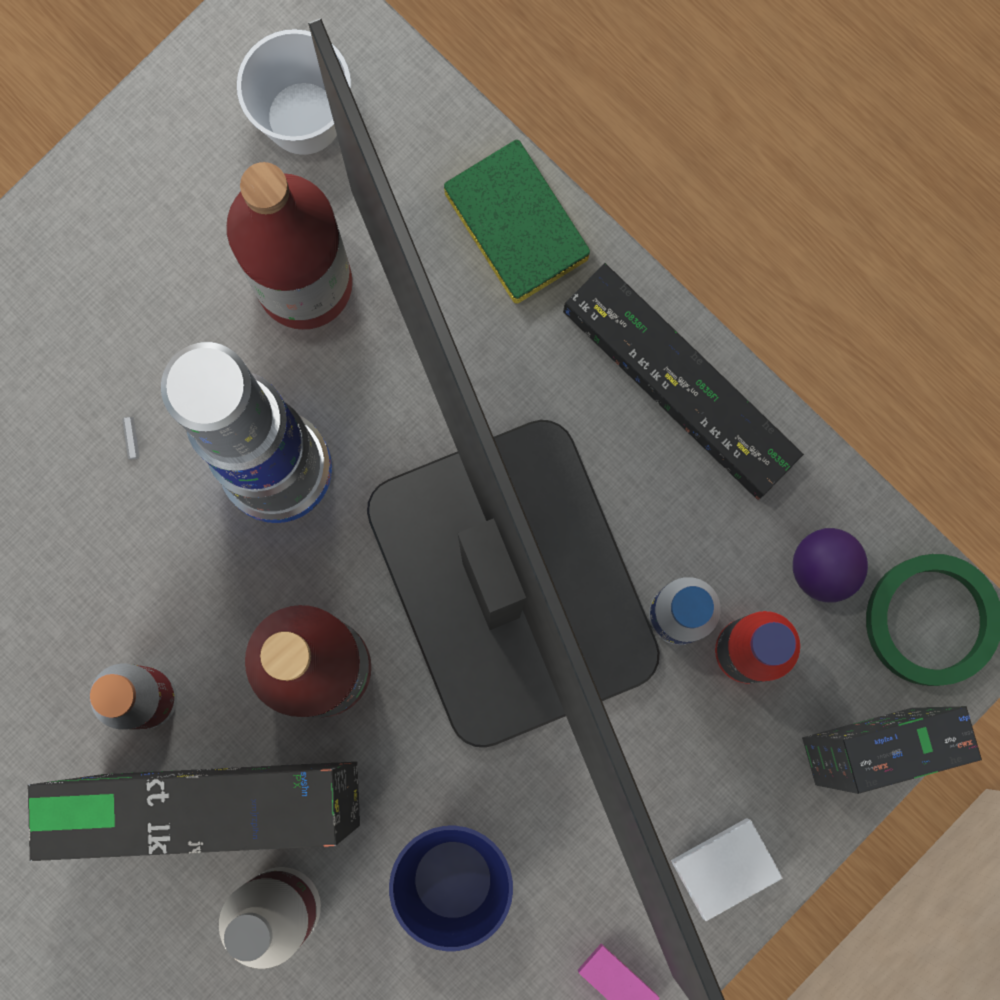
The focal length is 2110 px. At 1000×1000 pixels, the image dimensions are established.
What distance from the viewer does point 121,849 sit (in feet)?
4.435

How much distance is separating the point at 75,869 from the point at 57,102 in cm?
129.0

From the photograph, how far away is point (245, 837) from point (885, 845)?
1.344m

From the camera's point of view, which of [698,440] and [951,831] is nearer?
[698,440]

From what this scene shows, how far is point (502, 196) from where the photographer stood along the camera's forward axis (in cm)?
163.6

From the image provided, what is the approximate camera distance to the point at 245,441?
1320mm

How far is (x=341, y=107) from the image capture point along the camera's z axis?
3.931ft

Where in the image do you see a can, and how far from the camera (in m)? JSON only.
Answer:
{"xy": [216, 399], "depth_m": 1.239}

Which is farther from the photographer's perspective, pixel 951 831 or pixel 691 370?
pixel 951 831

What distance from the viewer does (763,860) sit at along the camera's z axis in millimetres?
1583

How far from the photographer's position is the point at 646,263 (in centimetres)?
165.8

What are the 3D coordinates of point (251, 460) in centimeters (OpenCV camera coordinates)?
(-16.1, -2.6, 137.1)

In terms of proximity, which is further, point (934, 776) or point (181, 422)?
point (934, 776)

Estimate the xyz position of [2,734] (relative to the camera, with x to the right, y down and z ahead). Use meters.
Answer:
(-0.380, 0.179, 1.617)

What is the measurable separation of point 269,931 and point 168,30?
154.0cm

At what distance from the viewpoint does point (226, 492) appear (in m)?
1.605

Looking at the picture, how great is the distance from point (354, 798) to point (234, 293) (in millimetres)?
406

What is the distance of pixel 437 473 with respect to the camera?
162.9 centimetres
